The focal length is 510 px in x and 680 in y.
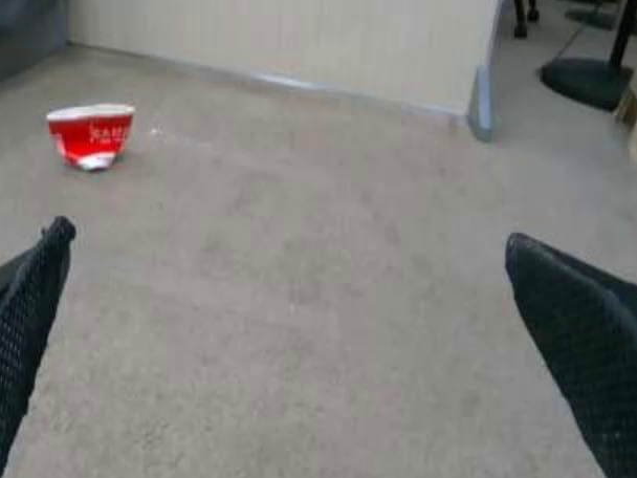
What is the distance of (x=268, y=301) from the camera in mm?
707

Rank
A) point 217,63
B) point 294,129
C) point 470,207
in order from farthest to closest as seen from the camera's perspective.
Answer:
point 217,63
point 294,129
point 470,207

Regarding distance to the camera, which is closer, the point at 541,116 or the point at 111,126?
the point at 111,126

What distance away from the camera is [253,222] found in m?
0.861

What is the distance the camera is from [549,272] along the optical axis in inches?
4.30

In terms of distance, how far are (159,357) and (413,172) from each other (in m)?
0.677

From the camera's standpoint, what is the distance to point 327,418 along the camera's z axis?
56.3cm

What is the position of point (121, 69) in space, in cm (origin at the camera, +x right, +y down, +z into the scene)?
(-54.6, -35.0, 136.4)

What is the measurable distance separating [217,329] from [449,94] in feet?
3.163

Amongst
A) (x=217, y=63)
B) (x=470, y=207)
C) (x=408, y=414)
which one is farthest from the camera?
(x=217, y=63)

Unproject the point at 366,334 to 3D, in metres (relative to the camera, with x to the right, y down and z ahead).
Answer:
(0.060, 0.095, 0.682)

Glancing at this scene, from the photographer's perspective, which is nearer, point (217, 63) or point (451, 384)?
point (451, 384)

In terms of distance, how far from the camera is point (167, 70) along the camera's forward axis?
4.567ft

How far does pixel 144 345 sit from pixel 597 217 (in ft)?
2.934

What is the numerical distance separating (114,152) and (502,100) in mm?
1138

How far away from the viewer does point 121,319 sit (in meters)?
0.629

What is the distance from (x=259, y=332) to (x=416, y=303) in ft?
0.780

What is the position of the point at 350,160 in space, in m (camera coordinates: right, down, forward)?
(0.063, -0.122, 1.103)

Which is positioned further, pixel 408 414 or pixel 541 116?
pixel 541 116

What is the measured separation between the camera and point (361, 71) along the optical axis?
140.8cm

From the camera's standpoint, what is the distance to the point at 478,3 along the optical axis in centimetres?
133.1

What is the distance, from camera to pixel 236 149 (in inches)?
42.21

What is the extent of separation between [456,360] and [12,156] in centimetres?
83.1
